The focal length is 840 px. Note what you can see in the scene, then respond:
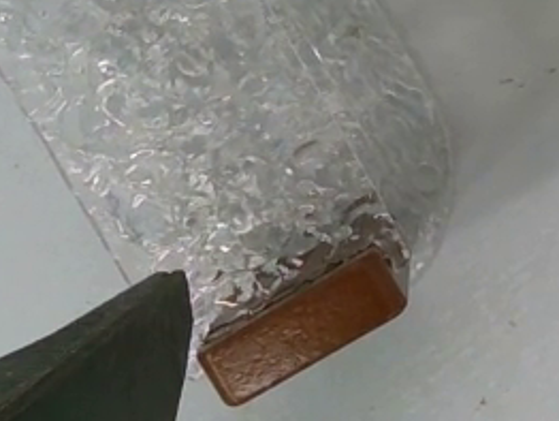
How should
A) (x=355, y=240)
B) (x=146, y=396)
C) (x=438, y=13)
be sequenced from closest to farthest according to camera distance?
(x=146, y=396) → (x=355, y=240) → (x=438, y=13)

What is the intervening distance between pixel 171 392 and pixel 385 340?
178 millimetres

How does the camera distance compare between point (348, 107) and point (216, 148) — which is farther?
point (348, 107)

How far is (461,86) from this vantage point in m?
0.294

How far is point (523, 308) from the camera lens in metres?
0.301

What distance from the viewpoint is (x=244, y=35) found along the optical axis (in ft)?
0.992

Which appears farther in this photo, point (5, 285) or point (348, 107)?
point (5, 285)

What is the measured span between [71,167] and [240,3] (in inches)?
3.66

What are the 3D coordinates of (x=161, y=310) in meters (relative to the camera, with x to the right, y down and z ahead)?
(-0.018, 0.016, 0.137)

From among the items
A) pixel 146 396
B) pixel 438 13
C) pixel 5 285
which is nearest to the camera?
pixel 146 396

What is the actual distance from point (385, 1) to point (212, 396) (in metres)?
0.161

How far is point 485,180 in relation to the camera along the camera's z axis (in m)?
0.297

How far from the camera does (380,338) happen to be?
0.312 metres

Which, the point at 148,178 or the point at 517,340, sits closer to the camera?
the point at 148,178

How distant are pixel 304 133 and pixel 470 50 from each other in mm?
67

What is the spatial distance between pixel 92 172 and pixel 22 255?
0.099 m

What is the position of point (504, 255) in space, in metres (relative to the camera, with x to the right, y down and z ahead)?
(0.083, 0.016, 0.299)

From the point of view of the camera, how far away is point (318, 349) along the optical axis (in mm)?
231

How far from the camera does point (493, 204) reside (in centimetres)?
29.7

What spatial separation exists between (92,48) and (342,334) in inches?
4.15

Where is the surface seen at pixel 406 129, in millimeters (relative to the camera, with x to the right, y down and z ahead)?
(46, -29, 298)

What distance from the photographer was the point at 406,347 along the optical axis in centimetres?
31.0

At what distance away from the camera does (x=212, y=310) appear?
24.4 cm
